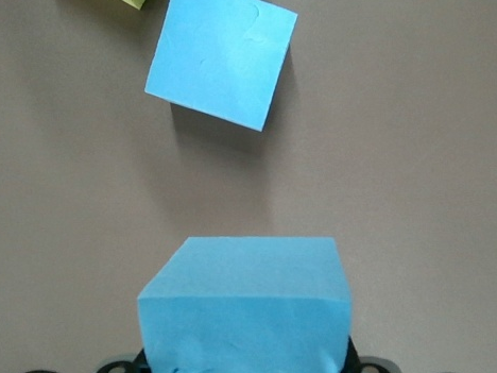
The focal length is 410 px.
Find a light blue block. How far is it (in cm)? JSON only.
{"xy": [245, 316], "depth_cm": 11.4}
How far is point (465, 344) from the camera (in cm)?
29.2
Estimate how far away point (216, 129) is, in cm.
26.2
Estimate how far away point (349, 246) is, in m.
0.277
